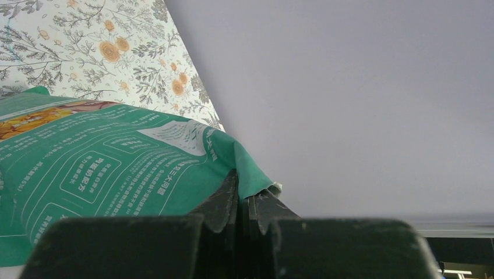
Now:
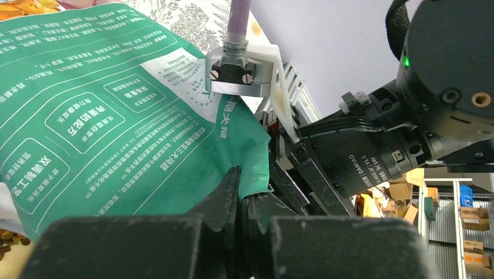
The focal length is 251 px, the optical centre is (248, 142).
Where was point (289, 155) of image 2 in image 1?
out of view
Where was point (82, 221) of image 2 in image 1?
on the gripper
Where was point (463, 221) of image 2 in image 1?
out of view
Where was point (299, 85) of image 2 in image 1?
hidden
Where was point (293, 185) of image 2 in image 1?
out of view
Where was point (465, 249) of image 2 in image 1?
out of view
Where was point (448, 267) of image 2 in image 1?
out of view
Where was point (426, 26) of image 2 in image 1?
moved
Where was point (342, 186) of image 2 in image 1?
out of view
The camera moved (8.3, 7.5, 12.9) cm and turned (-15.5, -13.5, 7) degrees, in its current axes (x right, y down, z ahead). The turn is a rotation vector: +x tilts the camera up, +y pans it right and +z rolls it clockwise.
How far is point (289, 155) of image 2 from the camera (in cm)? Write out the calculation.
Same point in image 1: out of view, so can't triangulate
Depth ≈ 13.5 cm
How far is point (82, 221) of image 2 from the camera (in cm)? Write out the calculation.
Same point in image 1: it moves with the camera, so can't triangulate
Depth ≈ 3.3 cm
